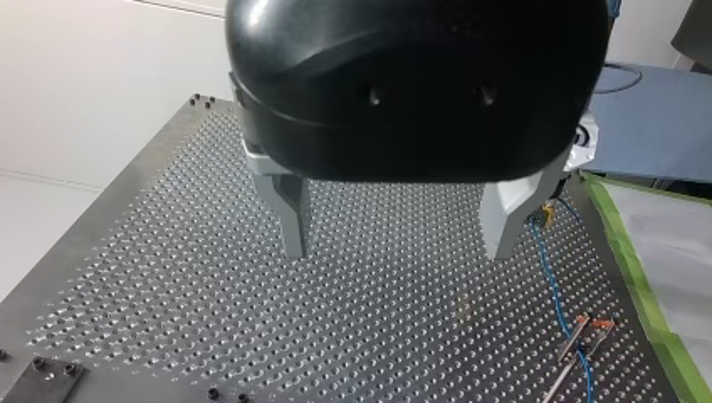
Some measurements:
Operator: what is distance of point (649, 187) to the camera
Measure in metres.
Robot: 1.107 m
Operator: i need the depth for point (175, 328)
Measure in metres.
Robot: 0.572 m
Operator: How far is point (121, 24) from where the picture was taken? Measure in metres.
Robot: 1.439 m
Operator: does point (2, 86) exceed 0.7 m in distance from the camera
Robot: Yes
